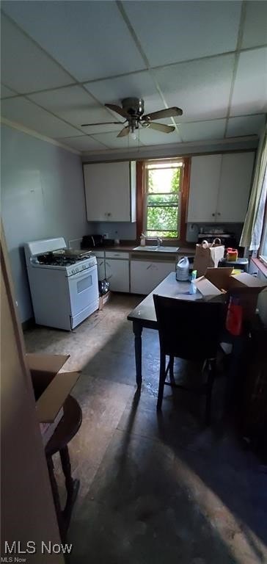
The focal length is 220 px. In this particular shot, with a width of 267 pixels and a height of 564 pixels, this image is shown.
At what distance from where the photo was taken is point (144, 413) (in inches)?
67.8

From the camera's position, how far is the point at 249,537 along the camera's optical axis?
106 centimetres

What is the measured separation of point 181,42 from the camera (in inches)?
55.0

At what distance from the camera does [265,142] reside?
2.48 metres

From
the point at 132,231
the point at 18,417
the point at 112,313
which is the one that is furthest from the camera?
the point at 132,231

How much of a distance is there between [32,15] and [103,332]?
271cm

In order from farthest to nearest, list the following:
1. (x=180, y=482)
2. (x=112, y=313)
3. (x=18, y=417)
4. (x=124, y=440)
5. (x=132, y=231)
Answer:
(x=132, y=231), (x=112, y=313), (x=124, y=440), (x=180, y=482), (x=18, y=417)

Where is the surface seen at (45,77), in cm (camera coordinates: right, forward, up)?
(-69, 174, 159)

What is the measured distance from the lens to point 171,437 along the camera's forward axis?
60.2 inches

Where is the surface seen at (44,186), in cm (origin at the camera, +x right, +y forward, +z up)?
(-125, 315, 134)

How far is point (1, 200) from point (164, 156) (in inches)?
101

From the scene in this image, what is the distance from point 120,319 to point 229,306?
6.69 ft

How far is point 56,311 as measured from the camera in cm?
293

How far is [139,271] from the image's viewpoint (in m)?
3.82

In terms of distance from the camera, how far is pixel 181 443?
1490mm

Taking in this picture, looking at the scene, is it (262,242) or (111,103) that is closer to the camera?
(111,103)

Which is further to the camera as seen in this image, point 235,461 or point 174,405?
point 174,405

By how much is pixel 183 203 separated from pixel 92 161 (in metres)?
1.76

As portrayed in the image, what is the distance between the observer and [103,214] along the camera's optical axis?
162 inches

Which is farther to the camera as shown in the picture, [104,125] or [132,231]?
[132,231]

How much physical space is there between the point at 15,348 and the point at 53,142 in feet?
11.7

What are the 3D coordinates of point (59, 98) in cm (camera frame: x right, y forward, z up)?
(-68, 206, 169)

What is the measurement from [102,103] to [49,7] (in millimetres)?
1059
